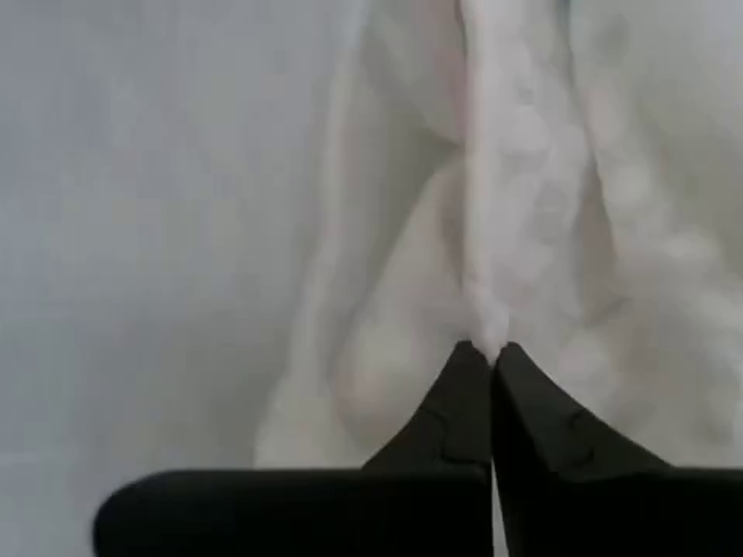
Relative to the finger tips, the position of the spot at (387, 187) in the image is higher.
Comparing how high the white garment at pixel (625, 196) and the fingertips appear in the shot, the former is higher.
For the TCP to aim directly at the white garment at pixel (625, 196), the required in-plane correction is 0.049m to the right and 0.025m up.
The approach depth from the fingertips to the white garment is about 0.061m.
